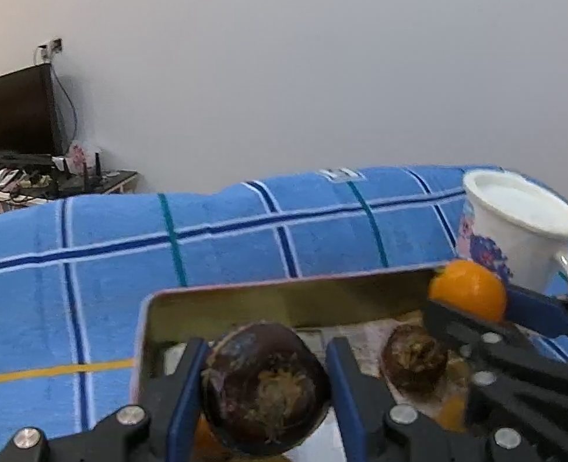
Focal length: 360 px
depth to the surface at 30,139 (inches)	53.4
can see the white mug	True.
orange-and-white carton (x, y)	Orange-and-white carton not visible.
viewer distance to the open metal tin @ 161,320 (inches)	7.3
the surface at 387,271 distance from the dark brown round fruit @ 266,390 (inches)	5.4
